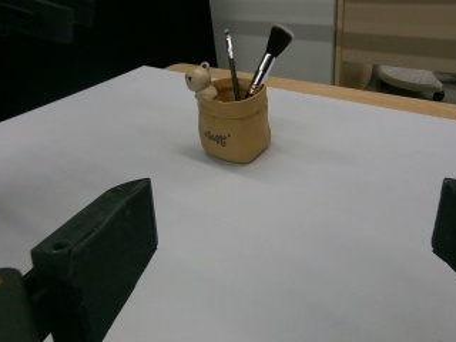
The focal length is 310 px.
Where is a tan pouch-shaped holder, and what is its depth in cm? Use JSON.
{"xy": [234, 120], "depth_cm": 32.1}
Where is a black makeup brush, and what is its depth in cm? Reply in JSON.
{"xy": [282, 36], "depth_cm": 32.3}
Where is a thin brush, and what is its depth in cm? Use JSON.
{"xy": [235, 89], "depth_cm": 34.7}
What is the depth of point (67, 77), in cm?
112.5
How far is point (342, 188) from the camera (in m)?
0.305
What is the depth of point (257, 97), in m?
0.317
